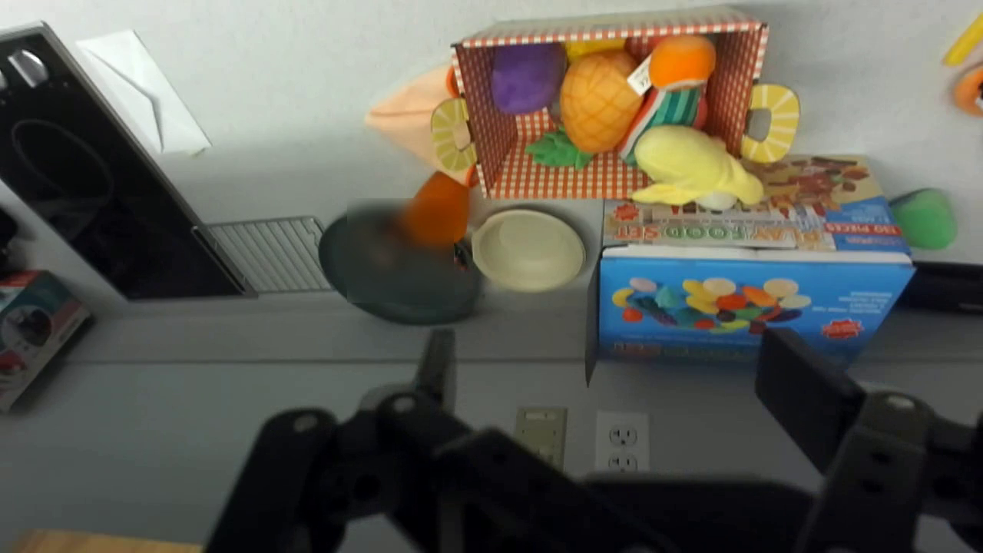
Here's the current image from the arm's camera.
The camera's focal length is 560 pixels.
Which arrow key, right or left, moves a cursor on this image from the orange cup toward the yellow plush at (696, 165)? right
Which way should the wrist shift in the image, right or left, to go from hovering above the yellow plush at (696, 165) to hovering above the orange cup? left
Pushed sideways the long way to the frame's border, which border does the blue play-food box at (714, 300) hit, left or right? left
